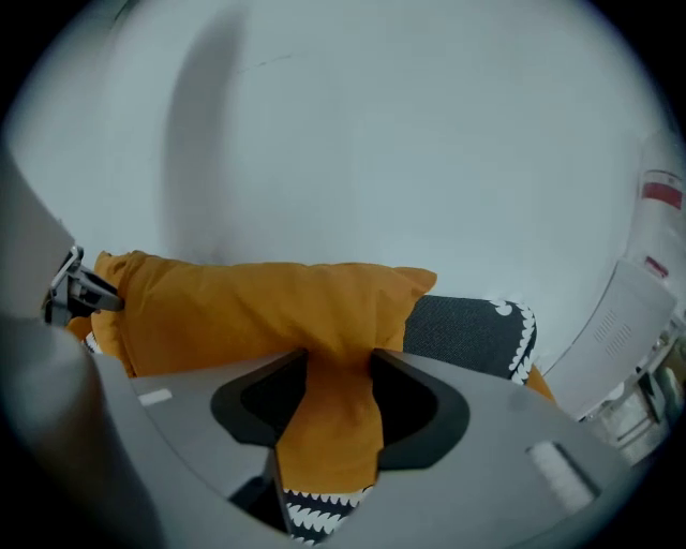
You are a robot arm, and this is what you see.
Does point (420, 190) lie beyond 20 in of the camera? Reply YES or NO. NO
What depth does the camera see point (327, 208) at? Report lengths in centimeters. Point (327, 208) has a depth from the camera of 22 cm.
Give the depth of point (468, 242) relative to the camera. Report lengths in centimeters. Point (468, 242) is at a depth of 20 cm.
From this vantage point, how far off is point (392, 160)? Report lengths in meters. Seen from the camera, point (392, 160) lies at a depth of 0.18 m.
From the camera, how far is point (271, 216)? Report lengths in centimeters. The estimated depth of point (271, 216) from the camera is 24 cm.
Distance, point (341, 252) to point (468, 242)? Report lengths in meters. In the real scene, point (341, 252) and point (468, 242) are separated by 0.20 m, point to point.
